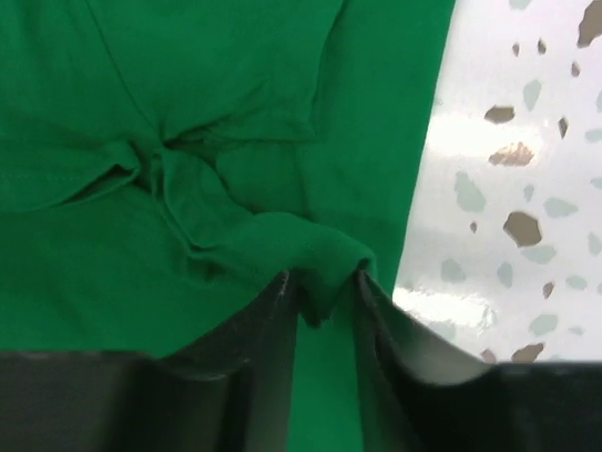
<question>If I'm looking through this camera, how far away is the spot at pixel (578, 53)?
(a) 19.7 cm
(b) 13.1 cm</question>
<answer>a</answer>
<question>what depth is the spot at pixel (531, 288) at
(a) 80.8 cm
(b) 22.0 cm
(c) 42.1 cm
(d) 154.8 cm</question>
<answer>b</answer>
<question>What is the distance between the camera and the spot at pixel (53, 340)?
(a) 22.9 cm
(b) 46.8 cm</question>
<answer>a</answer>
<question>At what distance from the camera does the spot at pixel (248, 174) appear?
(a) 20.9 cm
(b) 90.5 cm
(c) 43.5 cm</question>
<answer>a</answer>
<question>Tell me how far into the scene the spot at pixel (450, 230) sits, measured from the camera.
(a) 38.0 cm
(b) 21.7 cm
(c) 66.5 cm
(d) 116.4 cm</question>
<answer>b</answer>
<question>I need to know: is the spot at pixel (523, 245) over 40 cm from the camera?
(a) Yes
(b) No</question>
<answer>b</answer>
